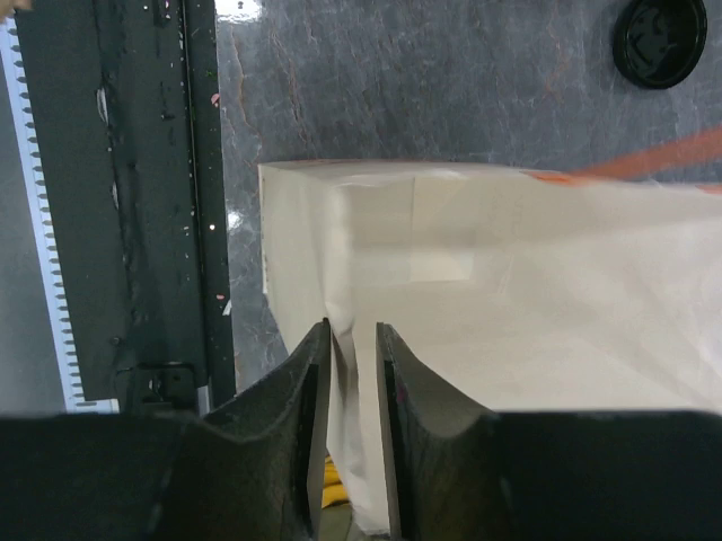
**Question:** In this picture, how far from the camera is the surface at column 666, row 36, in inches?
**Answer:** 16 inches

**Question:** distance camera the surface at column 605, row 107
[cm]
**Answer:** 43 centimeters

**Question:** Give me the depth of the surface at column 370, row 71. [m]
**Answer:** 0.38 meters

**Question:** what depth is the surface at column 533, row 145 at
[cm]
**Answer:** 42 centimeters

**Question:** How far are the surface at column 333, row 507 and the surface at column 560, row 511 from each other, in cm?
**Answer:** 52 centimeters

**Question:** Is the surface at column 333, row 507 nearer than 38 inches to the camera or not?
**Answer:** Yes

